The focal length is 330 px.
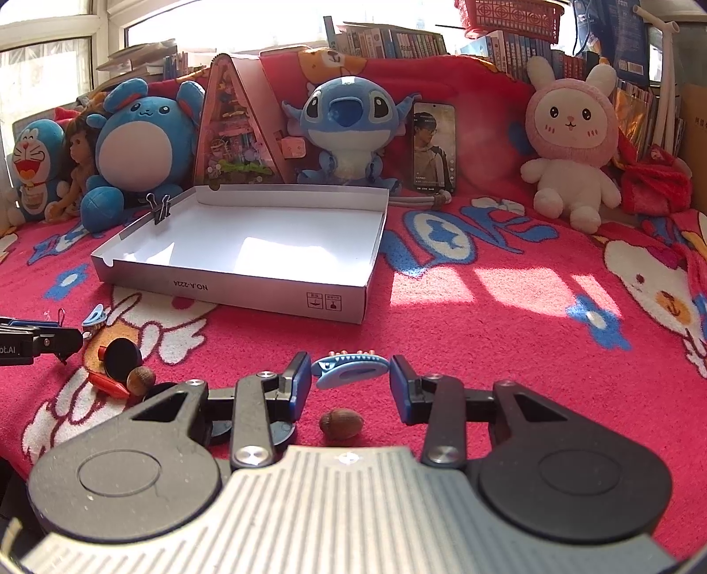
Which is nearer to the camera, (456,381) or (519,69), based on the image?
(456,381)

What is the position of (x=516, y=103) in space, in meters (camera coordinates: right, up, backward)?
(0.289, 0.310, -0.458)

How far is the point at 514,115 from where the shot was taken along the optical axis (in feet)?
1.55

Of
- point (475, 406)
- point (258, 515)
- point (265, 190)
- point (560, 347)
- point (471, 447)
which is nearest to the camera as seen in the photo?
point (258, 515)

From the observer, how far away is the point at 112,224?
0.41 meters

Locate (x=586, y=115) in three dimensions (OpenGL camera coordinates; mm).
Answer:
(350, 246, -348)

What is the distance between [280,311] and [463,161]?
16.41 inches

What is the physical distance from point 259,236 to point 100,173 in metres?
0.37

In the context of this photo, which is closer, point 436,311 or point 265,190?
point 436,311

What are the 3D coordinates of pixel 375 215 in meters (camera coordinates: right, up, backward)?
(0.032, 0.085, -0.416)

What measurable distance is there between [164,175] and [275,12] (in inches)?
21.19

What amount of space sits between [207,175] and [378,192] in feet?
0.98

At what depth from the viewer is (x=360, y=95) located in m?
0.41

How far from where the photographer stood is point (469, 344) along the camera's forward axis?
225mm

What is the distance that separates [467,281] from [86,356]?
0.35 metres

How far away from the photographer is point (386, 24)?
1.571ft

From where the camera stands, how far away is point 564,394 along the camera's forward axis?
0.591ft

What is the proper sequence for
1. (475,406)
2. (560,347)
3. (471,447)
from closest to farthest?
1. (475,406)
2. (471,447)
3. (560,347)

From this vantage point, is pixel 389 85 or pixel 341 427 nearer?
pixel 341 427

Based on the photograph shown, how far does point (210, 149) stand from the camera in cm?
48.2

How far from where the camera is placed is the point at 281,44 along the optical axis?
651 mm

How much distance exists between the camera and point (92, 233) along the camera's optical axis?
15.89 inches

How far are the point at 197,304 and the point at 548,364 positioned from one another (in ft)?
0.94
